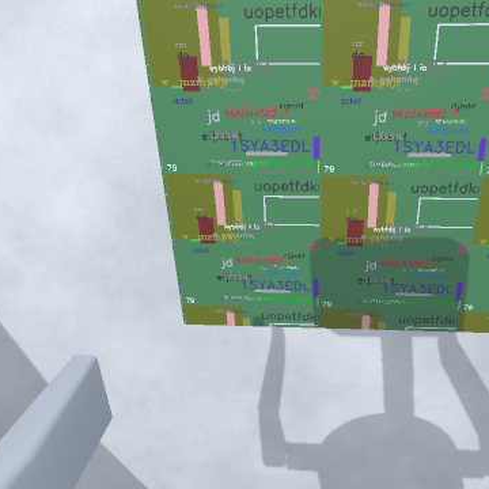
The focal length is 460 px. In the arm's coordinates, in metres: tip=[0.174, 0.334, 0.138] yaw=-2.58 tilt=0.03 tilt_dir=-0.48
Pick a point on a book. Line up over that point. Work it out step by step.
Book: at (349, 155)
Where the gripper would land: (328, 191)
Gap right in the image ~ 0.008 m
Gap up in the image ~ 0.014 m
Image right, in the arm's axes = (cos(yaw), sin(yaw)) = (cos(-2.58), sin(-2.58)) = (-0.846, -0.533)
Image up, in the arm's axes = (-sin(yaw), cos(yaw)) = (0.533, -0.846)
Move = gap right * image right + gap up * image up = 0.008 * (-0.846, -0.533) + 0.014 * (0.533, -0.846) = (0.001, -0.016) m
New position = tip + move = (0.174, 0.334) + (0.001, -0.016) = (0.175, 0.318) m
Distance to move = sqrt(0.001**2 + (-0.016)**2) = 0.016 m
Already lined up (within 0.02 m)? 0.016 < 0.02, so yes
